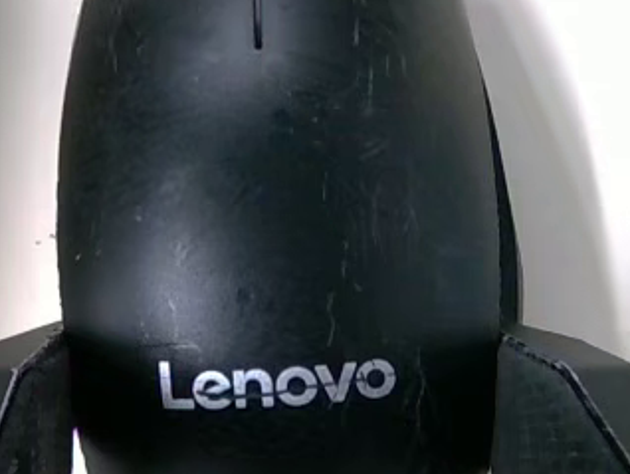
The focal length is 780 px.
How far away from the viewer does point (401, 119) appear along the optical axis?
96 millimetres

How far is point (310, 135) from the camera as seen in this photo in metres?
0.091

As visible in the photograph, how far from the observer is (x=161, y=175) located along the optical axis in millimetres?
90

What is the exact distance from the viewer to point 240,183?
89 millimetres

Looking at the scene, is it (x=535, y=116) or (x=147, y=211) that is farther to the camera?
(x=535, y=116)

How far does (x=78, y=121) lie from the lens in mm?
100

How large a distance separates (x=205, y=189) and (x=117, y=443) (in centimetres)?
3.1

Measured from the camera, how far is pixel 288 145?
0.297ft

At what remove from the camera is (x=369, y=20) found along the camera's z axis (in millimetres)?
100

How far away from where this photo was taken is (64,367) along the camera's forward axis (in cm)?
8.7

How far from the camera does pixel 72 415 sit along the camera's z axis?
90 mm

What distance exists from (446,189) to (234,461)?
0.040 metres

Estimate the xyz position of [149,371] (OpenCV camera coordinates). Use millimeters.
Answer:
(-18, 15, 84)

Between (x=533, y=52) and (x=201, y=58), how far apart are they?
2.85 inches

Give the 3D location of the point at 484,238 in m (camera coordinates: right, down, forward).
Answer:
(0.020, 0.000, 0.098)

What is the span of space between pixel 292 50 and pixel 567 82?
0.218 ft

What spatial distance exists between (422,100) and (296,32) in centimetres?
1.7

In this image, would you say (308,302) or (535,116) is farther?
(535,116)

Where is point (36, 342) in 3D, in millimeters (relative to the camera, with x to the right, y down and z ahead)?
(-31, 12, 83)

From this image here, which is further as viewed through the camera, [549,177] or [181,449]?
[549,177]
